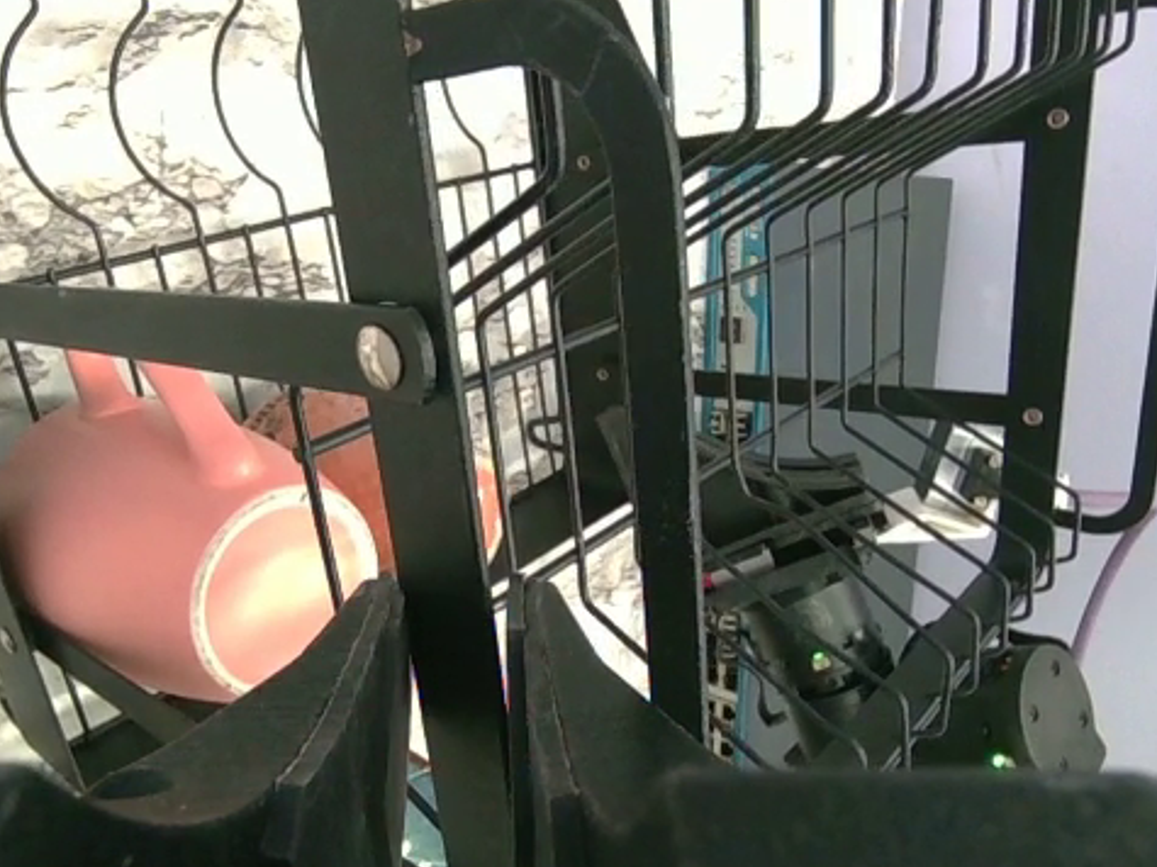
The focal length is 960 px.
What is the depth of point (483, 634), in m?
0.131
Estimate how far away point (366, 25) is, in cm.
10.9
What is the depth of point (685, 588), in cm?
14.2
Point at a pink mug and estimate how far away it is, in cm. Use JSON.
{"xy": [152, 524], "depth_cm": 24.8}
